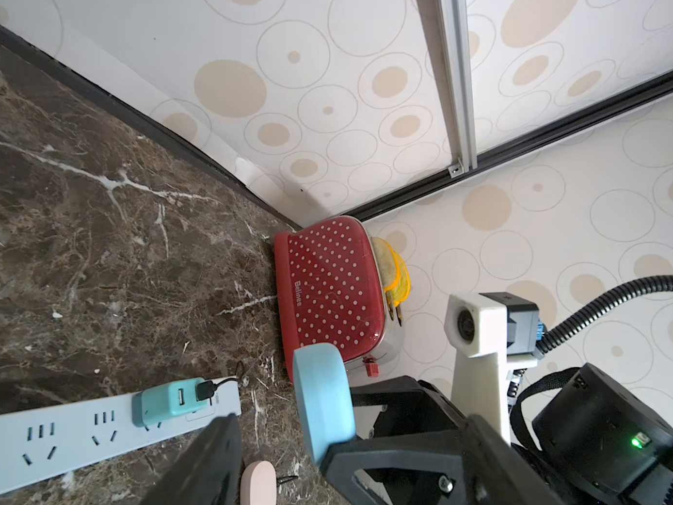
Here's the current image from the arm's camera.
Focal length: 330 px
Query: Camera distance of the toaster at column 328, row 285?
[1] 56.3 cm [2] 111.2 cm [3] 28.5 cm
Result: [1] 56.3 cm
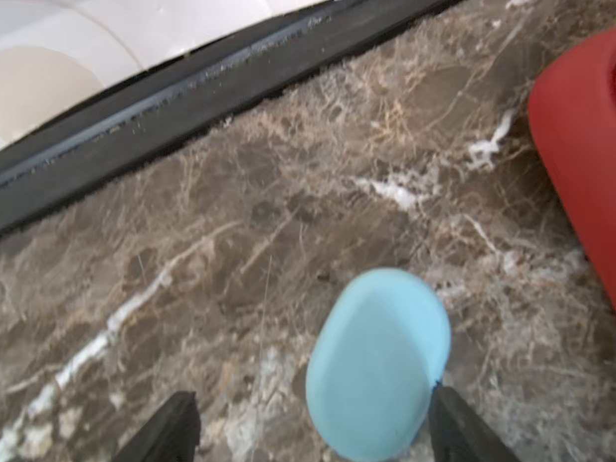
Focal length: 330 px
Query: Camera distance of the light-blue headset case at column 380, row 364?
[1] 10.5 cm [2] 6.2 cm [3] 17.9 cm
Result: [1] 10.5 cm
